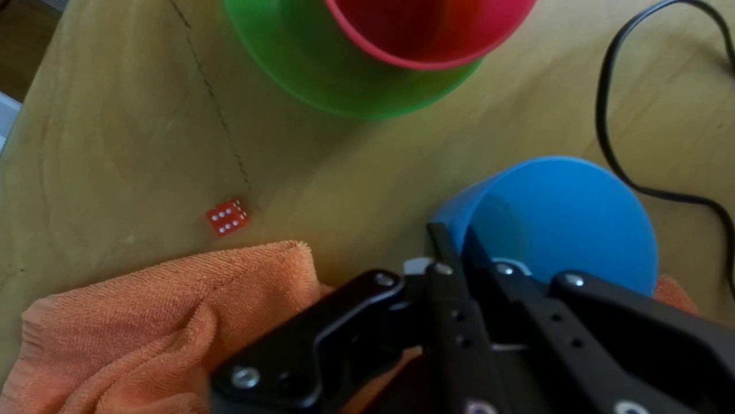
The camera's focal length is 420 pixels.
The blue cup at (573, 212) lies at roughly 187 mm from the camera.
The range from the camera to the surface at (532, 93) is 229 mm.
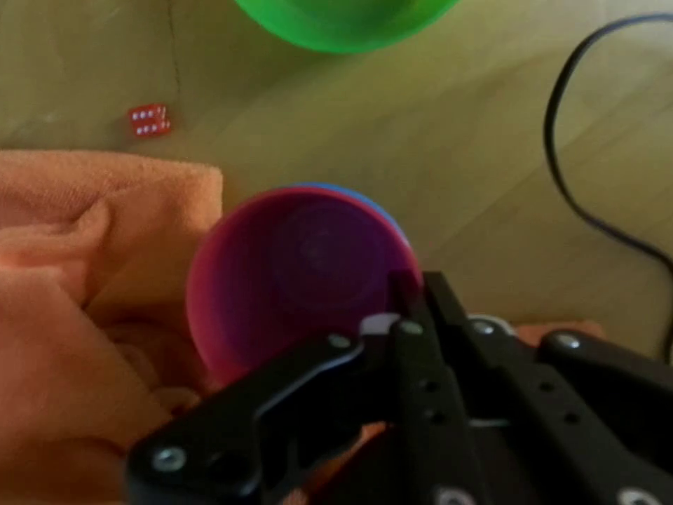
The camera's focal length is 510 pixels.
The pink cup at (303, 273) lies at roughly 213 mm from the camera.
The range from the camera to the surface at (197, 85) is 262 mm.
